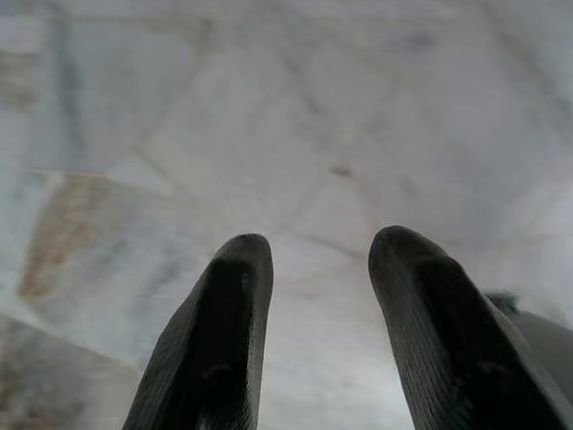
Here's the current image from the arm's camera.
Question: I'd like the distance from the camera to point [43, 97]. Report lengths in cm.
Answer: roughly 84.2 cm

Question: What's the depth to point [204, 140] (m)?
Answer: roughly 0.779 m

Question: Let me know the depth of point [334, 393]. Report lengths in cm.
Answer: roughly 66.3 cm

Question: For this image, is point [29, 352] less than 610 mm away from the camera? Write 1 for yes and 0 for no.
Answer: 0

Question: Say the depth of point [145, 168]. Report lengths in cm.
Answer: roughly 79.4 cm

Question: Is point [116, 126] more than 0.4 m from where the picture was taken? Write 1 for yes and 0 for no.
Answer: 1

